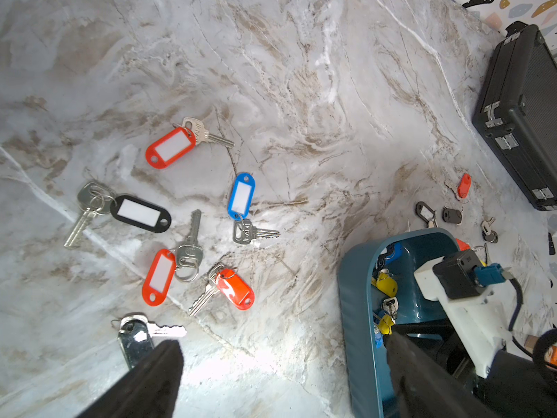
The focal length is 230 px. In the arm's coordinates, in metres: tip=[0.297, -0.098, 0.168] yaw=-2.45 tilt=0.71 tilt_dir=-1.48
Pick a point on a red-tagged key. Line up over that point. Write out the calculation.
Red-tagged key: at (176, 144)
Spot straight below the gripper: (218, 286)
Error right in the image ~ -0.042 m
Error up in the image ~ 0.127 m
Image right, in the arm's axes = (cos(yaw), sin(yaw)) = (cos(-2.45), sin(-2.45)) = (-0.770, -0.638)
Image up, in the arm's axes = (-sin(yaw), cos(yaw)) = (0.638, -0.770)
Move = error right * image right + error up * image up = -0.042 * (-0.770, -0.638) + 0.127 * (0.638, -0.770) = (0.113, -0.071) m
New position = tip + move = (0.297, -0.098) + (0.113, -0.071) = (0.410, -0.169) m
Distance to move = sqrt(0.113**2 + (-0.071)**2) = 0.133 m
Lined up to begin with (within 0.02 m)? 0.133 >= 0.02, so no
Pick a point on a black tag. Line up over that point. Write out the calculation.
Black tag: at (134, 215)
Spot straight below the gripper: (218, 286)
Error right in the image ~ -0.073 m
Error up in the image ~ 0.063 m
Image right, in the arm's axes = (cos(yaw), sin(yaw)) = (cos(-2.45), sin(-2.45)) = (-0.770, -0.638)
Image up, in the arm's axes = (-sin(yaw), cos(yaw)) = (0.638, -0.770)
Move = error right * image right + error up * image up = -0.073 * (-0.770, -0.638) + 0.063 * (0.638, -0.770) = (0.096, -0.002) m
New position = tip + move = (0.297, -0.098) + (0.096, -0.002) = (0.393, -0.100) m
Distance to move = sqrt(0.096**2 + (-0.002)**2) = 0.096 m
Lined up to begin with (within 0.02 m)? 0.096 >= 0.02, so no
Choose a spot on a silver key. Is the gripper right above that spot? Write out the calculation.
Silver key: at (245, 232)
Spot straight below the gripper: (218, 286)
Error right in the image ~ 0.028 m
Error up in the image ~ 0.050 m
Image right, in the arm's axes = (cos(yaw), sin(yaw)) = (cos(-2.45), sin(-2.45)) = (-0.770, -0.638)
Image up, in the arm's axes = (-sin(yaw), cos(yaw)) = (0.638, -0.770)
Move = error right * image right + error up * image up = 0.028 * (-0.770, -0.638) + 0.050 * (0.638, -0.770) = (0.010, -0.056) m
New position = tip + move = (0.297, -0.098) + (0.010, -0.056) = (0.307, -0.154) m
Distance to move = sqrt(0.010**2 + (-0.056)**2) = 0.057 m
Lined up (within 0.02 m)? 0.057 >= 0.02, so no
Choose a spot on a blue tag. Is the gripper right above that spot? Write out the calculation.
Blue tag: at (243, 186)
Spot straight below the gripper: (218, 286)
Error right in the image ~ 0.024 m
Error up in the image ~ 0.095 m
Image right, in the arm's axes = (cos(yaw), sin(yaw)) = (cos(-2.45), sin(-2.45)) = (-0.770, -0.638)
Image up, in the arm's axes = (-sin(yaw), cos(yaw)) = (0.638, -0.770)
Move = error right * image right + error up * image up = 0.024 * (-0.770, -0.638) + 0.095 * (0.638, -0.770) = (0.042, -0.088) m
New position = tip + move = (0.297, -0.098) + (0.042, -0.088) = (0.339, -0.186) m
Distance to move = sqrt(0.042**2 + (-0.088)**2) = 0.098 m
Lined up (within 0.02 m)? 0.098 >= 0.02, so no
